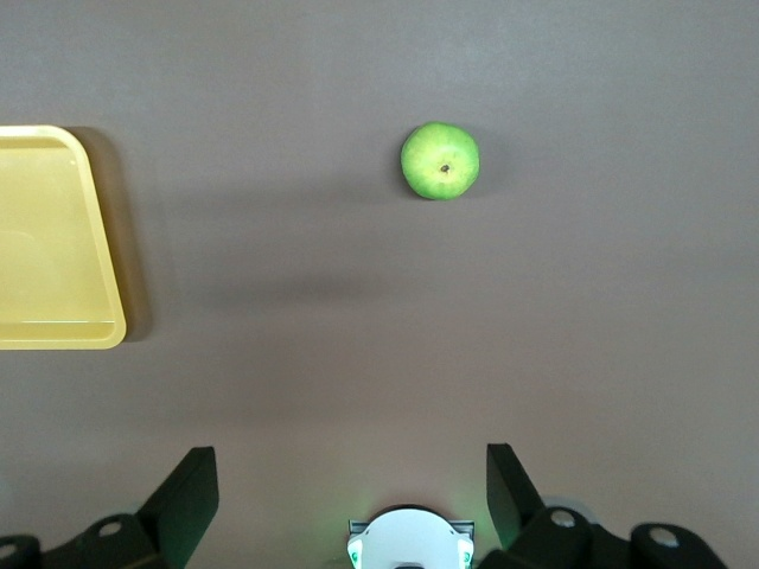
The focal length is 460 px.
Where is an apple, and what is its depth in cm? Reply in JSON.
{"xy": [439, 153], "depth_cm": 43.1}
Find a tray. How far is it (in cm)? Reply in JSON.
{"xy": [59, 291], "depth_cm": 56.8}
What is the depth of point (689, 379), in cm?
57.8
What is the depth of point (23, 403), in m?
0.637
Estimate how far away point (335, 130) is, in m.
0.492
